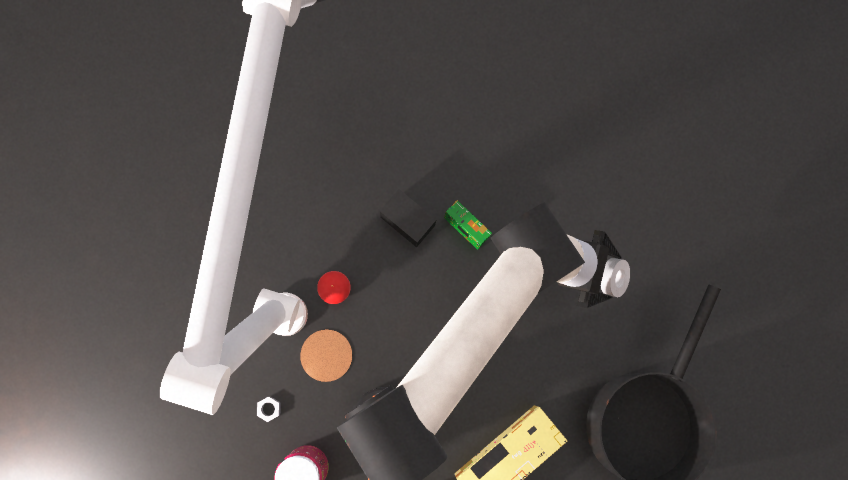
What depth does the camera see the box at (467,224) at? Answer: about 4.8 ft
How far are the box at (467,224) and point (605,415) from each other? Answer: about 1.4 ft
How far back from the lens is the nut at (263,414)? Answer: about 4.8 ft
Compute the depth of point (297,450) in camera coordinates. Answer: about 4.6 ft
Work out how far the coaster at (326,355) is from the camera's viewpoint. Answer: about 4.9 ft
